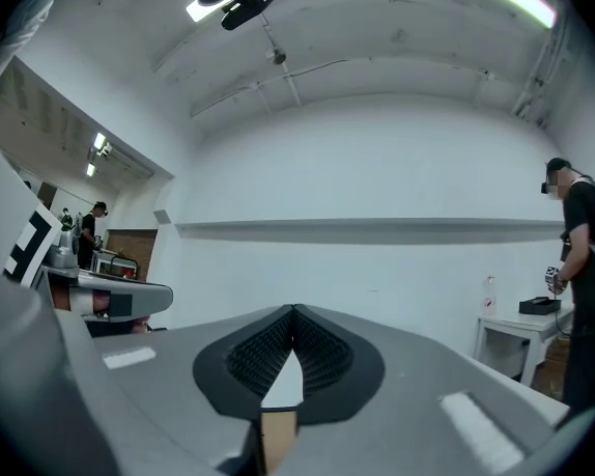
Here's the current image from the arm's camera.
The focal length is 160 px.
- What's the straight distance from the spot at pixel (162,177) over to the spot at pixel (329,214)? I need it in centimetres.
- 324.4 centimetres
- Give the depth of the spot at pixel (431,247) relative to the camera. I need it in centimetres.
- 91.2 centimetres
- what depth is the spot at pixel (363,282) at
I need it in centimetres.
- 101.8 centimetres
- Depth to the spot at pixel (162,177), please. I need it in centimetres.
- 232.1 centimetres
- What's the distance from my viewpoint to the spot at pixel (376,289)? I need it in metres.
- 0.977 metres
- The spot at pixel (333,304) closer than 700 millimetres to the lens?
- nope
